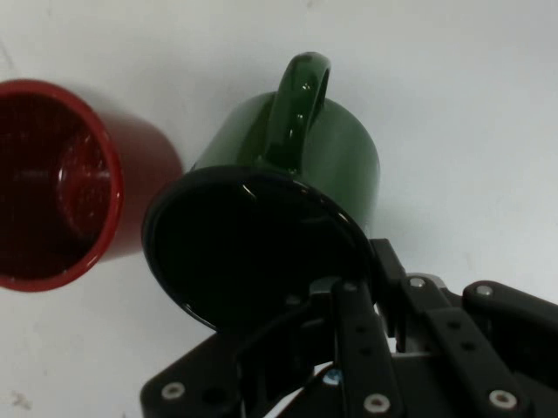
**Question:** Tell me the distance from the viewpoint to the green mug located at x=287, y=183. Round it. Say it as you would aloud.
**Answer:** sixteen centimetres

**Question:** what depth is point x=470, y=114 at
Round it. Say it as you would aloud.
**Answer:** twenty-eight centimetres

**Question:** Q: distance between the green mug located at x=287, y=183 and point x=216, y=153? Round it. Say it as you would aloud.
**Answer:** three centimetres

**Question:** Is point x=169, y=111 nearer the camera than point x=432, y=367 is?
**Answer:** no

**Question:** point x=434, y=202 vs point x=216, y=153, which is further away
**Answer:** point x=434, y=202

**Question:** Not the pixel distance, the real one: how far is point x=166, y=339 from point x=434, y=202? Round it. Say it as you would aloud.
**Answer:** eighteen centimetres

